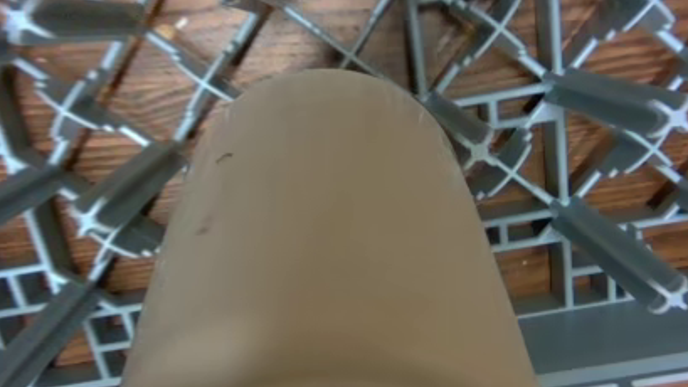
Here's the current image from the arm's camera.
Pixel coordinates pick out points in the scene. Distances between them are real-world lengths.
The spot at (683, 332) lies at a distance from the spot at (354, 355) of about 0.21 m.
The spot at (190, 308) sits 0.06 m from the camera.
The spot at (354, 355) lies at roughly 0.06 m from the camera.
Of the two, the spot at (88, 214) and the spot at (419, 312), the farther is the spot at (88, 214).
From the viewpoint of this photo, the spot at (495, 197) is 0.23 m away.
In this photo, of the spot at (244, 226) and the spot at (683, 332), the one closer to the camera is the spot at (244, 226).
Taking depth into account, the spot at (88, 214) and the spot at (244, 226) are 0.09 m apart.
